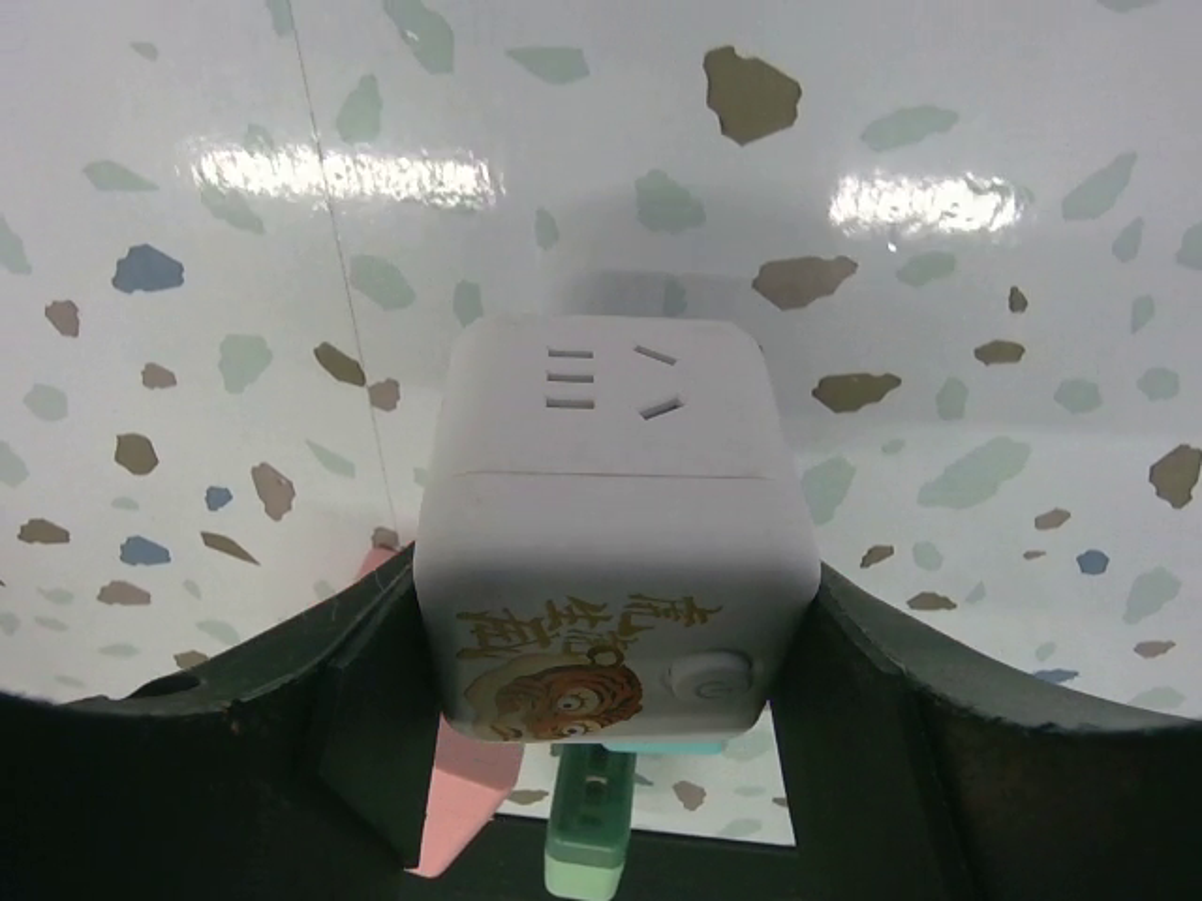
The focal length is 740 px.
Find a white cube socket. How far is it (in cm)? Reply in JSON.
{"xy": [611, 507], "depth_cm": 10.1}
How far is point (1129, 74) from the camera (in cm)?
12.8
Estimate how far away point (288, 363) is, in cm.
18.3
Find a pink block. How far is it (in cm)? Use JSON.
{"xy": [470, 798], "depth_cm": 18.4}
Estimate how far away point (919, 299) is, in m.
0.16
